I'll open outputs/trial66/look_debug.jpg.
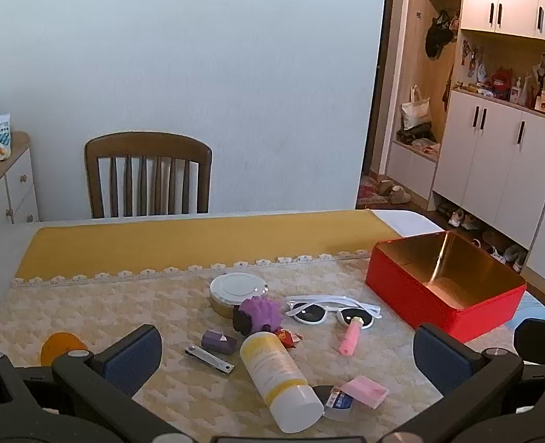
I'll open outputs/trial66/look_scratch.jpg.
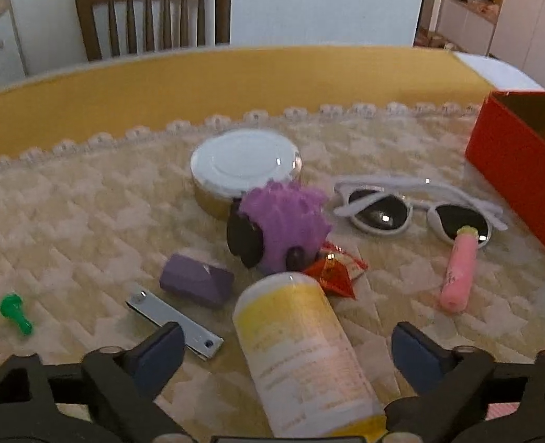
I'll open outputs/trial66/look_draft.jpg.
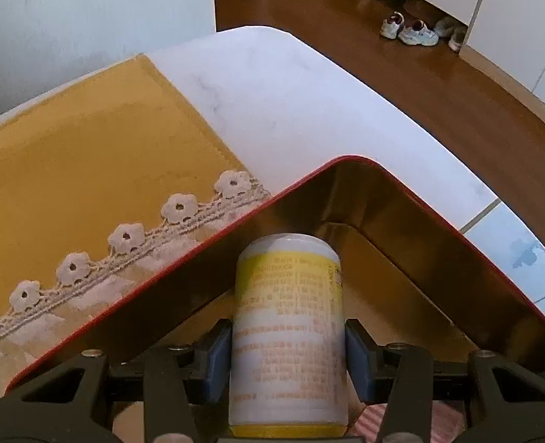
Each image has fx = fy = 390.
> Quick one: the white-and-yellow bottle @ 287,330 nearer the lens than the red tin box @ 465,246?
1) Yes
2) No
1) Yes
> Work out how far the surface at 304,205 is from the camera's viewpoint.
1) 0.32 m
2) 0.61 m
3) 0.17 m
3) 0.17 m
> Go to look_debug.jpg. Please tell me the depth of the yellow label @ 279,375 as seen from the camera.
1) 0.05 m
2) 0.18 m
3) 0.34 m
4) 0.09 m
3) 0.34 m
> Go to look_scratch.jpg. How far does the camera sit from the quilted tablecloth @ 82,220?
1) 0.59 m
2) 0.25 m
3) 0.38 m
2) 0.25 m
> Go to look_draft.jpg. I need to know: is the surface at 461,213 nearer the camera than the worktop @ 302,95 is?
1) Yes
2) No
1) Yes
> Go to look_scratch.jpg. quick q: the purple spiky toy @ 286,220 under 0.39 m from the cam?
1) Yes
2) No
1) Yes
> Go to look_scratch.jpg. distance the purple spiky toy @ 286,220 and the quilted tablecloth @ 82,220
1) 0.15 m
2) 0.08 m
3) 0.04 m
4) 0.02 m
1) 0.15 m
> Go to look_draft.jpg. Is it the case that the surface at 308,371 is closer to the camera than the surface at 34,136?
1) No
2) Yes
2) Yes
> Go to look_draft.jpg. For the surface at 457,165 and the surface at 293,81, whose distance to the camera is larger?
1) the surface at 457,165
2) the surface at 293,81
2) the surface at 293,81
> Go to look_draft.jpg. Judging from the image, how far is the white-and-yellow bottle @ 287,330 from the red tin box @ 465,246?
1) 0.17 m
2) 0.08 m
2) 0.08 m
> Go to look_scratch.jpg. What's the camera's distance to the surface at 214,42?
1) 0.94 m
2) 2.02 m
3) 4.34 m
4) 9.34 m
1) 0.94 m
